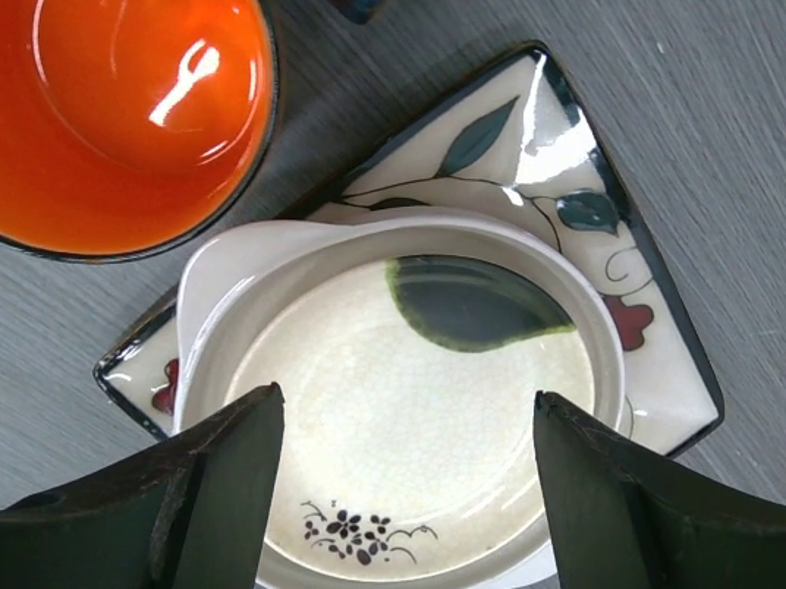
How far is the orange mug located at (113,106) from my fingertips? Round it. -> 6 in.
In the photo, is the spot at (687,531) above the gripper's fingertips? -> No.
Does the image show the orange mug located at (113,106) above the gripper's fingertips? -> Yes.
